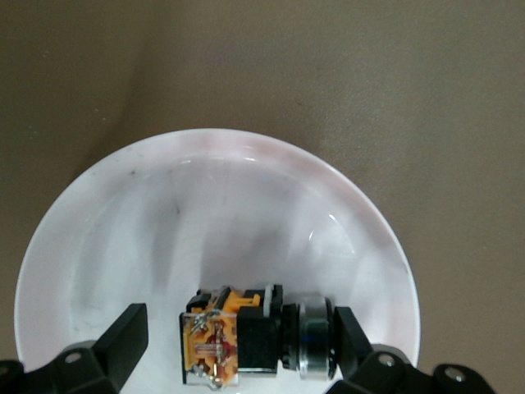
The left/right displacement of the white plate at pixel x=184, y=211 relative to the tool tip is 27 mm left.
In the wrist camera image, the vertical offset of the white plate from the gripper's pointing line is 55 mm up.
